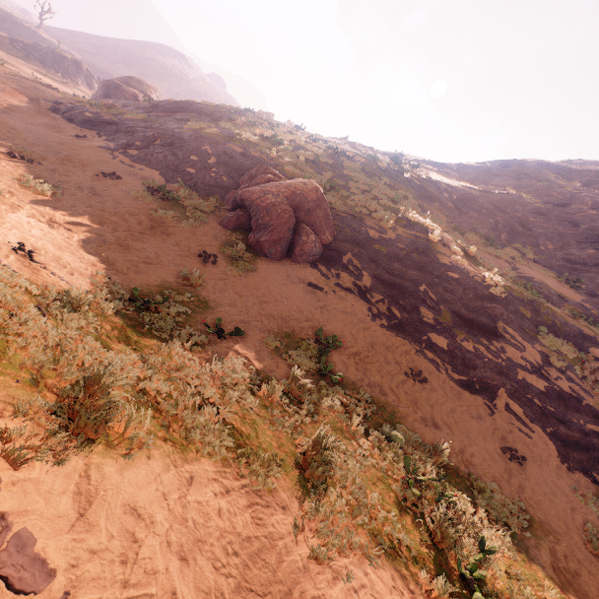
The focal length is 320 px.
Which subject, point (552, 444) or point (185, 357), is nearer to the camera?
point (185, 357)

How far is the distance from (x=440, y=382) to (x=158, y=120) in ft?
67.5

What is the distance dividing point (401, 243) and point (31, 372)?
41.8 feet

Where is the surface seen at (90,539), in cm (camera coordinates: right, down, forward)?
(-146, 168, 224)

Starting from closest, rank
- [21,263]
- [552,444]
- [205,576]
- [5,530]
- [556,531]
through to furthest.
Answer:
[5,530], [205,576], [21,263], [556,531], [552,444]

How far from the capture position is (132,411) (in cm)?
300

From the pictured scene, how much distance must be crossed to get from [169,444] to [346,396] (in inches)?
153

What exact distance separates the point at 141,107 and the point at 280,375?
2393cm

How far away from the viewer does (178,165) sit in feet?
47.1

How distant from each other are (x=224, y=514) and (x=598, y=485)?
9.58 meters

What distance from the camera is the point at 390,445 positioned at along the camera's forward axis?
18.9 ft

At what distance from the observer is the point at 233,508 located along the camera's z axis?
3.23 meters

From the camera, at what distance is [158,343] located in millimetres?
4891

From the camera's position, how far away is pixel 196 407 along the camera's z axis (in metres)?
4.07

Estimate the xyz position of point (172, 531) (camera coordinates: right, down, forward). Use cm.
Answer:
(-106, 196, 268)

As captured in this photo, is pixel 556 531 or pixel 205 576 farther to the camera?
pixel 556 531

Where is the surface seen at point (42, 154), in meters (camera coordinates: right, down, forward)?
(-9.13, -5.18, 11.36)

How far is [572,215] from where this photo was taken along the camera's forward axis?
74.0 ft

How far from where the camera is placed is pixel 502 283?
12.4 meters

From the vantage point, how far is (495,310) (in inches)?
460

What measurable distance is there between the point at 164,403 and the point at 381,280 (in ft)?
30.2

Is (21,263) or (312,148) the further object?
(312,148)

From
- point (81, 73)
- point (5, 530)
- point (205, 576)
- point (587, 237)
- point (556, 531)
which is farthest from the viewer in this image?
point (81, 73)
